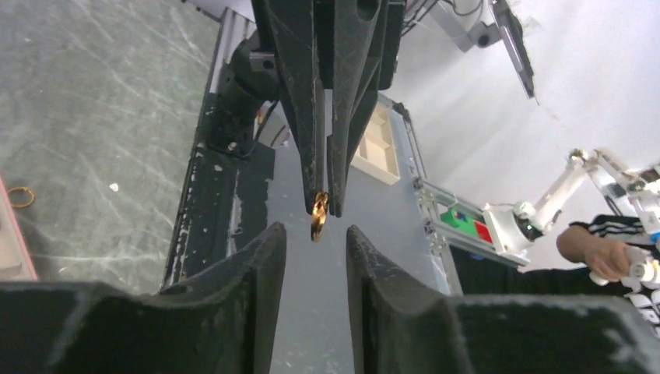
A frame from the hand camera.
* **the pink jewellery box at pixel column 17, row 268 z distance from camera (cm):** 27.8
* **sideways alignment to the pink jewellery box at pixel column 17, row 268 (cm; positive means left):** 25.5
